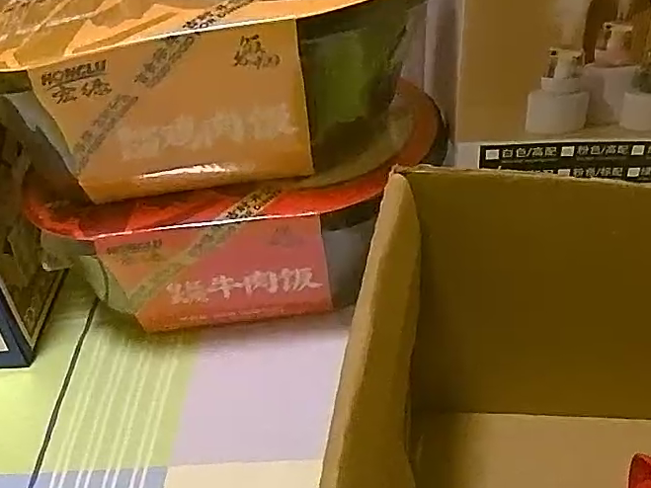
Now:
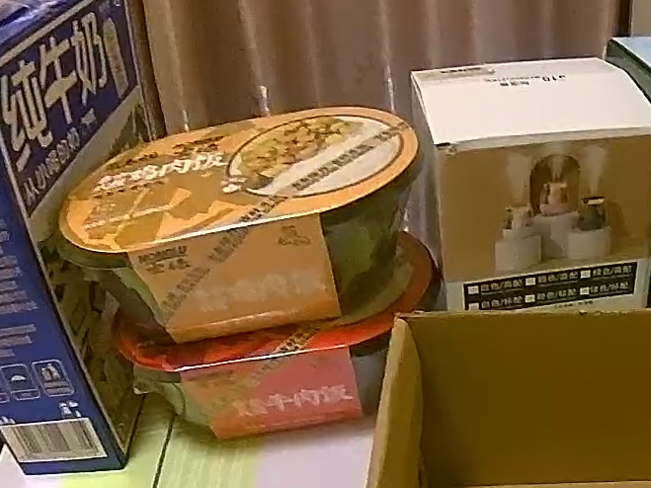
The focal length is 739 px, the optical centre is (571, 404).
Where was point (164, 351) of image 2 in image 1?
[78, 213]
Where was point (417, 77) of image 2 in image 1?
out of view
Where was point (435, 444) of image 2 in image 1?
[426, 354]
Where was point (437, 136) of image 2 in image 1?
out of view
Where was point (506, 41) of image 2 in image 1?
out of view
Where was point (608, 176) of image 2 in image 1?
out of view
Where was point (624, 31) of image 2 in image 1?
out of view
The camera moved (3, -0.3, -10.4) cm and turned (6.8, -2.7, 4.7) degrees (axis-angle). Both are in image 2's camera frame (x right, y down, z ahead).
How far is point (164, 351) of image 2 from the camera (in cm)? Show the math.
Match in image 1: (78, 213)
Lens distortion: too large to triangulate
Depth by eye ≈ 37.5 cm
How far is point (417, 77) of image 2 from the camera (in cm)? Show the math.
Match in image 1: out of view, so can't triangulate
Depth by eye ≈ 42.9 cm
